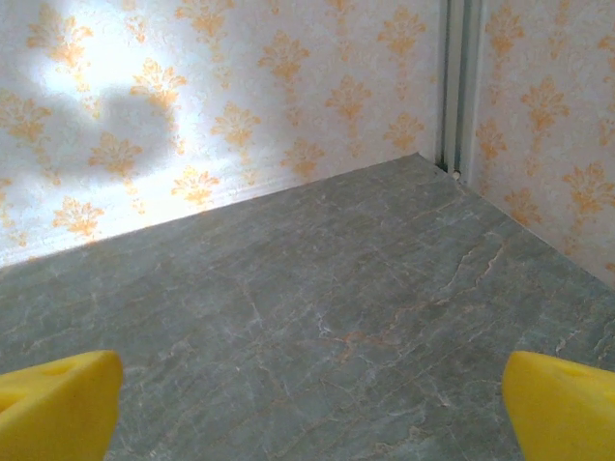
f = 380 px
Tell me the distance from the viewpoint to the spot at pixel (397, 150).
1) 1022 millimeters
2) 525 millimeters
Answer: 2)
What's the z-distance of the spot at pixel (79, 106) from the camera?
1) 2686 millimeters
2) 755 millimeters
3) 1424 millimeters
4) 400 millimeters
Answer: 4)
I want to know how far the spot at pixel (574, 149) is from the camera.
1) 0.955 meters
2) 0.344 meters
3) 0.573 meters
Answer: 2)
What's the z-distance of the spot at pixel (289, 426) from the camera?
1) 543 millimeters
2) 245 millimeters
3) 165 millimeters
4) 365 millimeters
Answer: 2)
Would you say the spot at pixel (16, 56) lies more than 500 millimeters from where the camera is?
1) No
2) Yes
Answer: 1)
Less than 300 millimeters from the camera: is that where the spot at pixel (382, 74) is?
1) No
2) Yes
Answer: 1)
